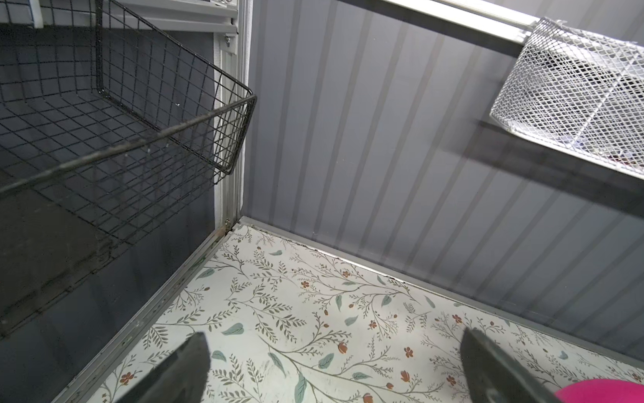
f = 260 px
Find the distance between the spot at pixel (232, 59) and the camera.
That's 0.448 meters.
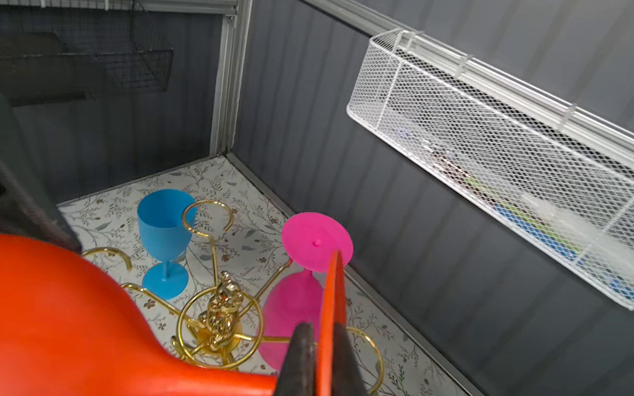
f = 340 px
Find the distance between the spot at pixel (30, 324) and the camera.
That's 0.099 meters.
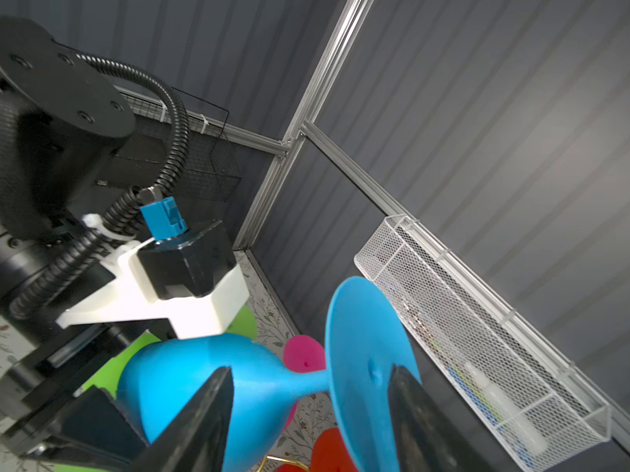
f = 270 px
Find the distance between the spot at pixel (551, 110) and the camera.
That's 0.433 meters.
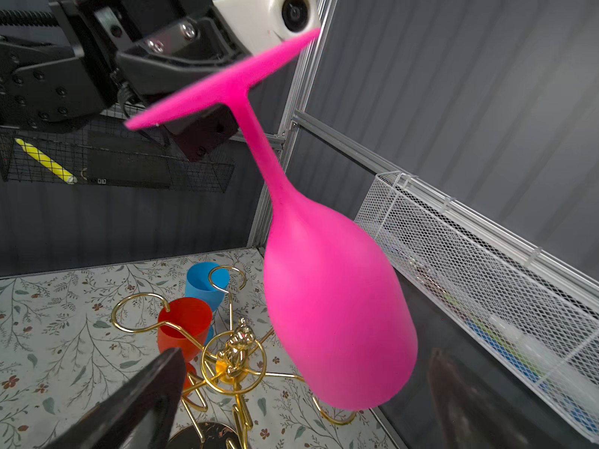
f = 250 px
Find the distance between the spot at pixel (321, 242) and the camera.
That's 0.116 meters.
